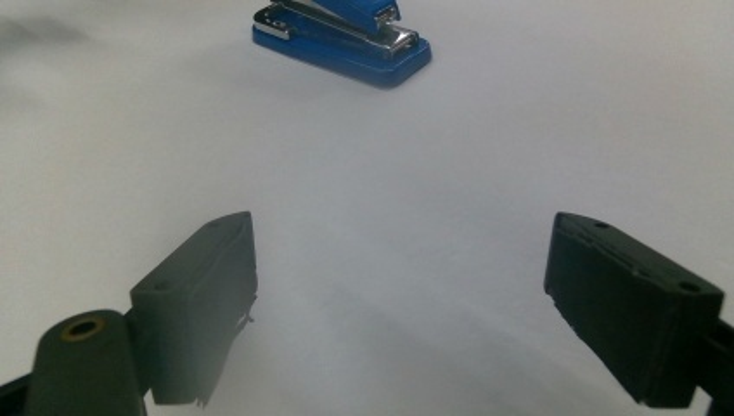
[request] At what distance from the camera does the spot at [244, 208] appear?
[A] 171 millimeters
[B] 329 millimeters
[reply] A
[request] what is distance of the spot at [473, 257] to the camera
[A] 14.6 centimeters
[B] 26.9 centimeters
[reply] A
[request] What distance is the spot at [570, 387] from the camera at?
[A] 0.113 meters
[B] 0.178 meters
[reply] A
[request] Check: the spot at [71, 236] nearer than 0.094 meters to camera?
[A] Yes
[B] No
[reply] B
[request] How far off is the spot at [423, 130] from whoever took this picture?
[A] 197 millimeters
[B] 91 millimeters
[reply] A
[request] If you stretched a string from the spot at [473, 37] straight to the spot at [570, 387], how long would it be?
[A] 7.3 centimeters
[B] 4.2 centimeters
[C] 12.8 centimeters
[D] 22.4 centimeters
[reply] D
